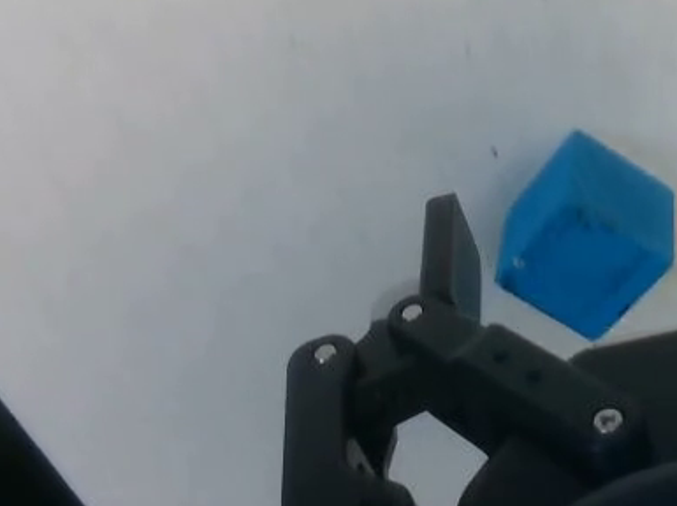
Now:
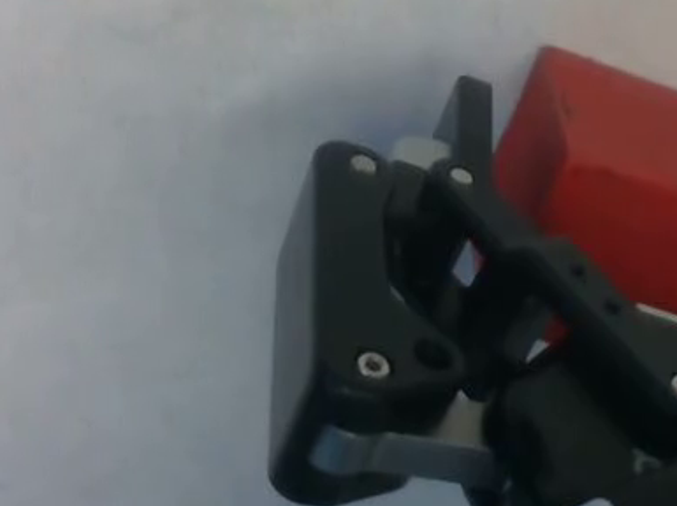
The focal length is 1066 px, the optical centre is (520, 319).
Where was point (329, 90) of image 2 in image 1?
out of view
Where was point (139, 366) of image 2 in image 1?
out of view
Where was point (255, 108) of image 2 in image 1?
out of view
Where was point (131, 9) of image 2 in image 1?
out of view
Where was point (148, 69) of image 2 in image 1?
out of view
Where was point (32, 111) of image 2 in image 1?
out of view
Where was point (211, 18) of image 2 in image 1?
out of view
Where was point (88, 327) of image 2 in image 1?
out of view
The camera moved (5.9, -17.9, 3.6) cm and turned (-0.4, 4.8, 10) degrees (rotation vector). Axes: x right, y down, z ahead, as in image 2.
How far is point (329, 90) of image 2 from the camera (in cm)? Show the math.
Same point in image 1: out of view, so can't triangulate
Depth by eye ≈ 25.3 cm
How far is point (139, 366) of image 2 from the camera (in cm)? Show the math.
Same point in image 1: out of view, so can't triangulate
Depth by eye ≈ 30.4 cm
